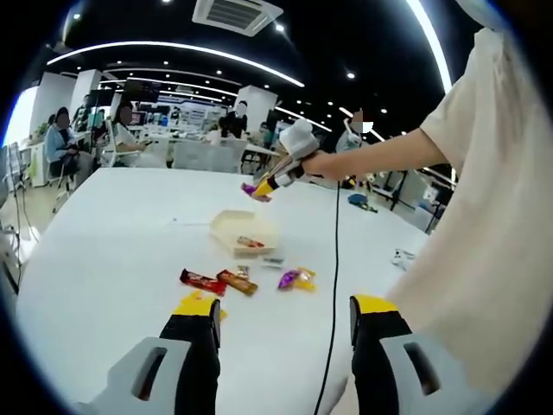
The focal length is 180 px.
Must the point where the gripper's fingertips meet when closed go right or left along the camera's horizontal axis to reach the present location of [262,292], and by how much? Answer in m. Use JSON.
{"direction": "left", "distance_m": 0.039}

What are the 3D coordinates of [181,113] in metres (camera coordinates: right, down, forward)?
(-3.345, -3.322, 4.759)

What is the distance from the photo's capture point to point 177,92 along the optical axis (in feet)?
14.89

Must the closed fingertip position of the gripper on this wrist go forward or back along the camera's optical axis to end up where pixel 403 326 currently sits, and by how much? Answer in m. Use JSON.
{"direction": "back", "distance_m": 0.062}

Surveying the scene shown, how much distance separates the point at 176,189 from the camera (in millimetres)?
682

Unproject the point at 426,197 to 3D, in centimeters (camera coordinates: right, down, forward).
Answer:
(418.0, -46.8, 407.2)

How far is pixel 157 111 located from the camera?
4.42 metres

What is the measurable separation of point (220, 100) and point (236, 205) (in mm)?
6106

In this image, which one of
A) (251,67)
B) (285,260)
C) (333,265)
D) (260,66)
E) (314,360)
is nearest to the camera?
(314,360)

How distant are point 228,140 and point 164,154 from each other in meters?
0.96

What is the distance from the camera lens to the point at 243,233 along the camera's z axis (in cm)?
53.6

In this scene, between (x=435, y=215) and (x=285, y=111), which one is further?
(x=285, y=111)

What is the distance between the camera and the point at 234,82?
4457 millimetres

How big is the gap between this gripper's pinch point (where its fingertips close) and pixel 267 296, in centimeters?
26.4

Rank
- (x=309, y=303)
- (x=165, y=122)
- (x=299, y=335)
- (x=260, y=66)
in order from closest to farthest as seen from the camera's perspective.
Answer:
(x=299, y=335) < (x=309, y=303) < (x=260, y=66) < (x=165, y=122)

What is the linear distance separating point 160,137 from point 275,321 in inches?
106.23

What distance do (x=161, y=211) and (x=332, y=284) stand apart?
565 millimetres

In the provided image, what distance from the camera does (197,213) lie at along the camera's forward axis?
57.2cm

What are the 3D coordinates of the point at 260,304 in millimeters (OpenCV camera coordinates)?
(-42, 181, 332)

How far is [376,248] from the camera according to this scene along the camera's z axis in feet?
2.42

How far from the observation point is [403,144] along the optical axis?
0.27m

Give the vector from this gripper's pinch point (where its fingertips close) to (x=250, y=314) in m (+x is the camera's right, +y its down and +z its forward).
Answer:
(-0.056, 0.137, 0.178)

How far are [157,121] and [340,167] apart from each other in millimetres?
6631

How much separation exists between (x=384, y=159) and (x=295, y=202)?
0.69 m

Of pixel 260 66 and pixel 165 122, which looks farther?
pixel 165 122

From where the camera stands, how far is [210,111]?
5097mm
